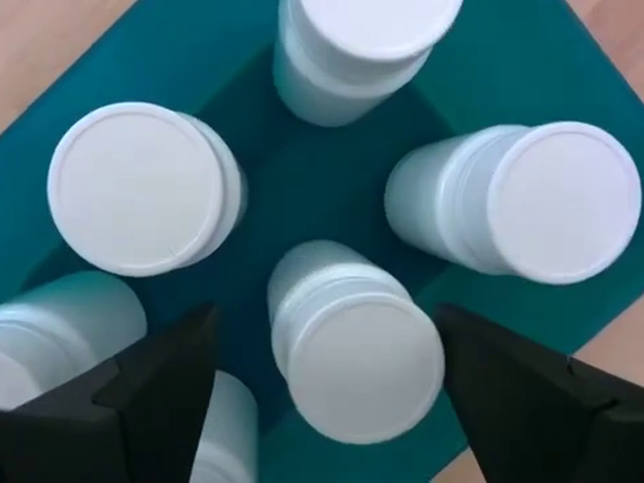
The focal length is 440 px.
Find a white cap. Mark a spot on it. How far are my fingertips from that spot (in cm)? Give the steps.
Where the fingertips would meet: pixel (328, 322), depth ≈ 11.0 cm
White cap: pixel (137, 179), depth ≈ 8.6 cm
Ahead = object depth − fingertip depth = 8.6 − 11.0 = -2.4 cm
Right of the fingertips ≈ -4.0 cm
Down from the fingertips ≈ -3.2 cm
Straight-line distance = √(ahead² + right² + down²) = √((-2.4)² + (-4.0)² + (-3.2)²) = 5.7 cm
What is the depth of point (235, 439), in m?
0.12
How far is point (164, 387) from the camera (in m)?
0.07
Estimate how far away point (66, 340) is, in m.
0.10
